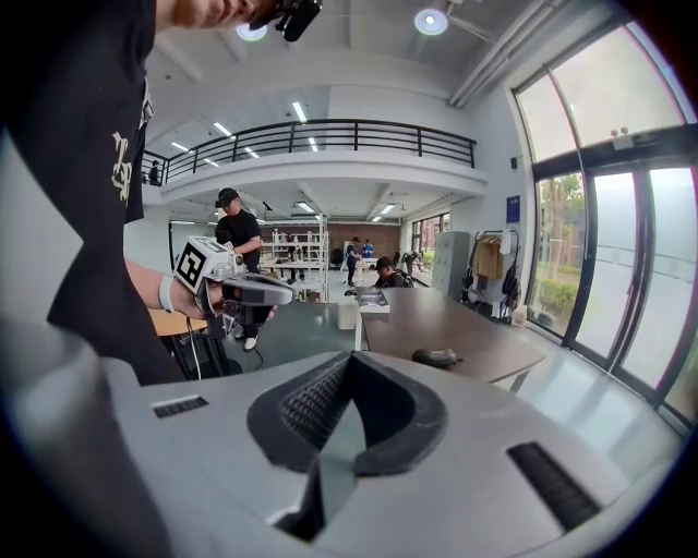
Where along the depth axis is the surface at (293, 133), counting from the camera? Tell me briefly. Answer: Roughly 263 cm.
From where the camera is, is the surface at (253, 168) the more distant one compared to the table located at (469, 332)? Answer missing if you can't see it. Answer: Yes
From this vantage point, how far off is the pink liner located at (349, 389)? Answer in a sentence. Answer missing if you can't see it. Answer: missing
